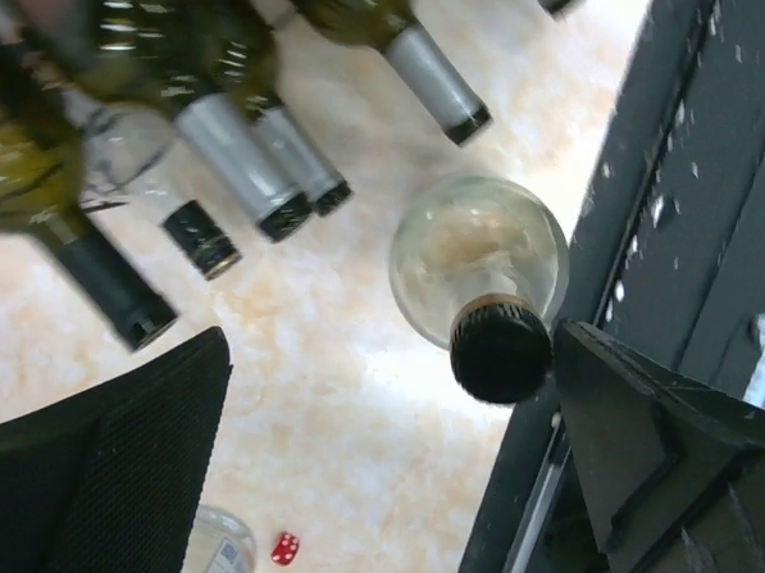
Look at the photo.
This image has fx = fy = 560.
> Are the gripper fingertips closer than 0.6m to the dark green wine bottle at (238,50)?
yep
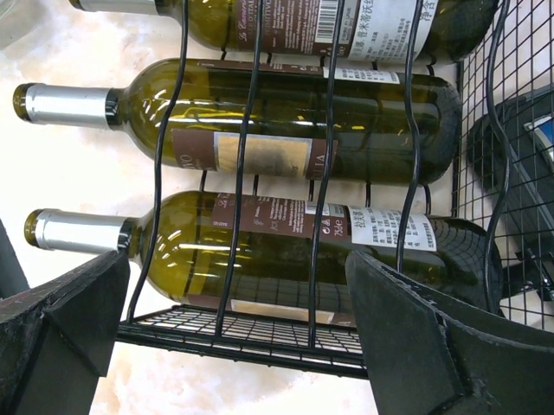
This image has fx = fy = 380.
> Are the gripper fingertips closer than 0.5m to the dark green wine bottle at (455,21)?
yep
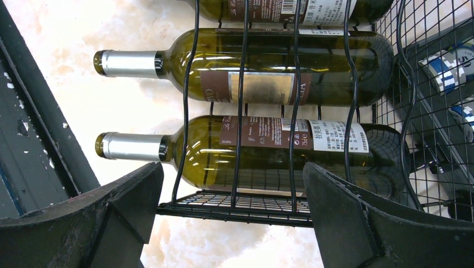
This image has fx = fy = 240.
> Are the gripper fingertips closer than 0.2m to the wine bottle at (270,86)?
yep
